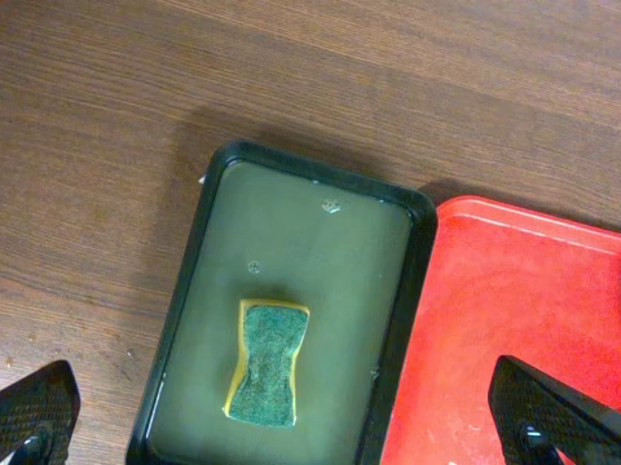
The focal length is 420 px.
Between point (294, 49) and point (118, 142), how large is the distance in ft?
0.590

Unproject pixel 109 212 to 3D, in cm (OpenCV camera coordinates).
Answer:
(-17.2, -1.7, 34.8)

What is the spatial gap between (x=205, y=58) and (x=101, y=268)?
8.11 inches

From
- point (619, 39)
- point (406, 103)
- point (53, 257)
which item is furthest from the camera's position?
point (619, 39)

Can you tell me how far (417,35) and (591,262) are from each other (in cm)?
27.3

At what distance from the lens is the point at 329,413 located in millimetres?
358

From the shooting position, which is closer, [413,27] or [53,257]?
[53,257]

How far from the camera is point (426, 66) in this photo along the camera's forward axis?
0.406 m

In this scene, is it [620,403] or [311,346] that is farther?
[620,403]

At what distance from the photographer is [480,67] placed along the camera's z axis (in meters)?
0.415

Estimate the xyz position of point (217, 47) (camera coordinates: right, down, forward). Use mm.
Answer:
(-84, -169, 377)

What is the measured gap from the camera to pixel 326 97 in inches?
15.29

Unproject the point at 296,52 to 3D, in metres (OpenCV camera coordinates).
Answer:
(-0.013, -0.167, 0.388)

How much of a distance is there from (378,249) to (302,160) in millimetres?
105

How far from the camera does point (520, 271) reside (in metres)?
0.398

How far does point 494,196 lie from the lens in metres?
0.405

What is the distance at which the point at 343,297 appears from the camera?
1.209 feet

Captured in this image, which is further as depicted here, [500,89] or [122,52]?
[500,89]

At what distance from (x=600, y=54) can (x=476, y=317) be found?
11.65 inches

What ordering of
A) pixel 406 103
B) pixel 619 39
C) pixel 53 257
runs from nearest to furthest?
pixel 53 257 → pixel 406 103 → pixel 619 39

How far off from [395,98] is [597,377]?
0.320m

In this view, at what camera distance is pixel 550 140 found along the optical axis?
41.9 cm

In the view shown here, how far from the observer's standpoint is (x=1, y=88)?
0.343 meters
